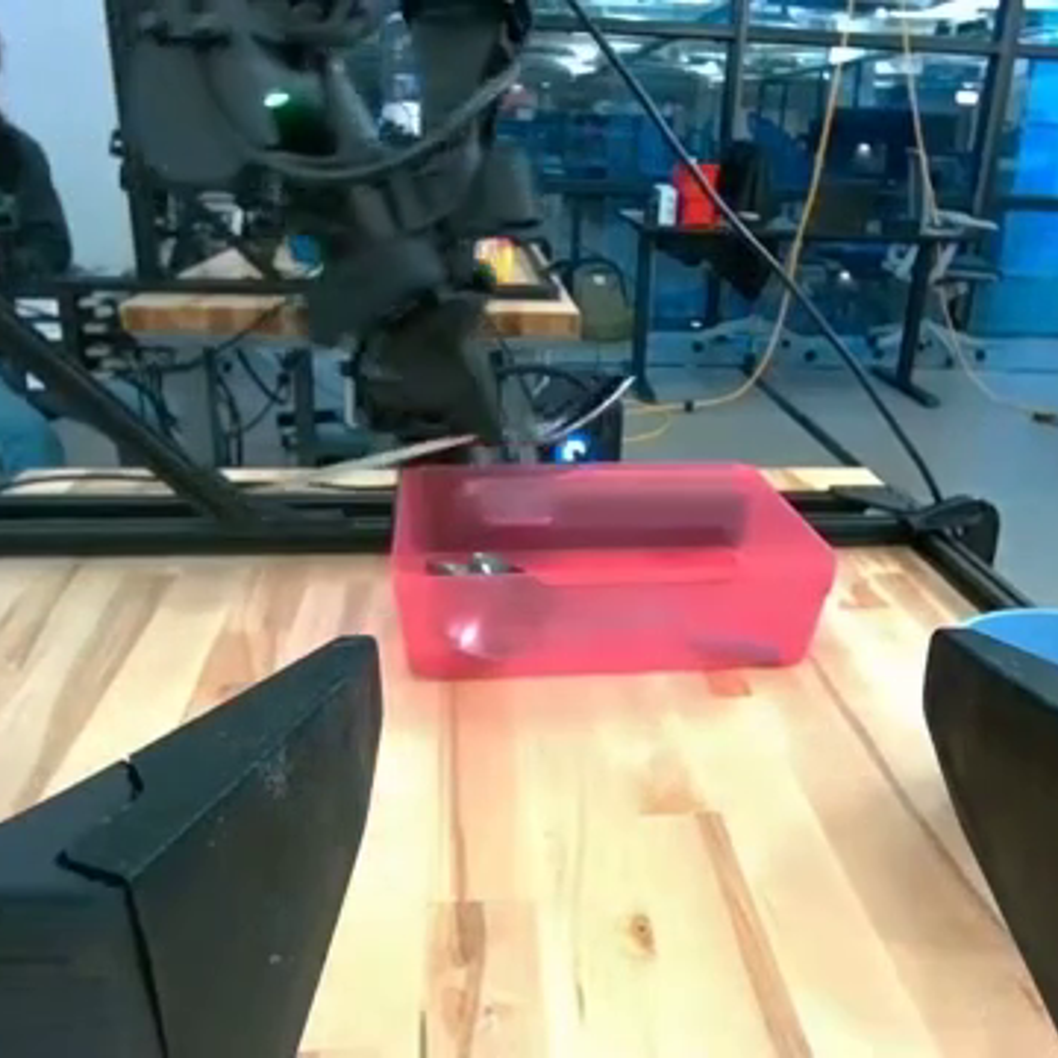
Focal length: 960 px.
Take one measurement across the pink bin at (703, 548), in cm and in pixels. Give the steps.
Actual span ≈ 24.5 cm
Edges: (392, 574), (833, 566)
Span in the image = √((833 − 392)² + (574 − 566)²) = 441 px
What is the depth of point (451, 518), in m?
0.686
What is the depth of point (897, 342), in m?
4.659
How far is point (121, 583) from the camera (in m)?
0.634
